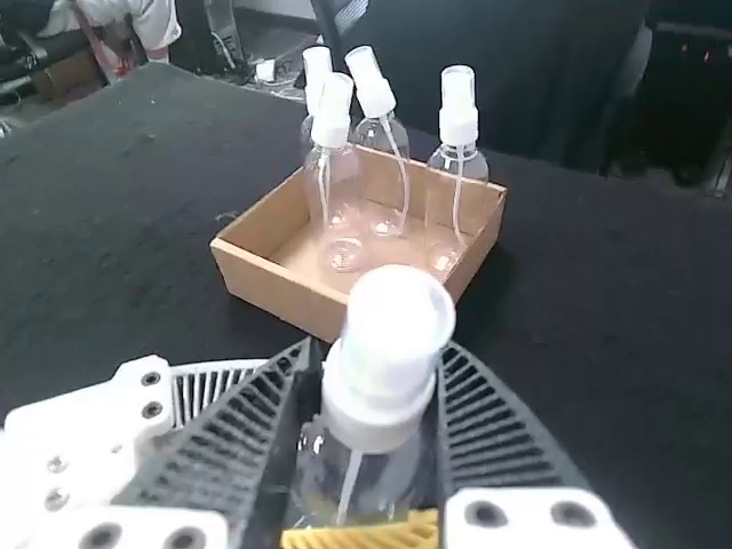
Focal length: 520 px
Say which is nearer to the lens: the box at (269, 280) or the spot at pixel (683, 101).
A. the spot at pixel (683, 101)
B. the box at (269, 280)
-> B.
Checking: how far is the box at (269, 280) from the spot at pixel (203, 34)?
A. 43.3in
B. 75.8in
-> B.
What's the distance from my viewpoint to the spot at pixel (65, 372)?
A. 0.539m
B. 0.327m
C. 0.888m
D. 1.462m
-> B.
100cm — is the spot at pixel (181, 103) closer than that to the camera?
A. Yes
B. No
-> A.
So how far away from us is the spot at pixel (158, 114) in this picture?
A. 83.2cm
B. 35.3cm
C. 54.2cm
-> C.
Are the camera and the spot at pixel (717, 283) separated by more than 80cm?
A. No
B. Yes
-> A.
